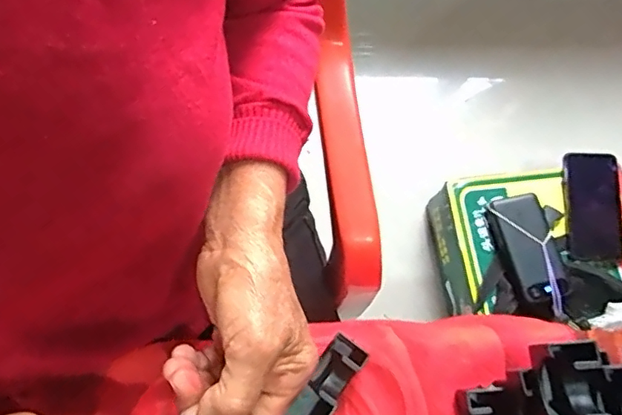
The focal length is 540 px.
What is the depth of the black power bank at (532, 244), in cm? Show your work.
Opposite edges: (509, 197), (546, 307)
Actual span ≈ 16.5 cm
Span in pixels = √((546 - 509)² + (307 - 197)²) = 116 px
Distance from the camera = focal length · actual span / span in pixels = 540 · 16.5 / 116 = 76.8 cm
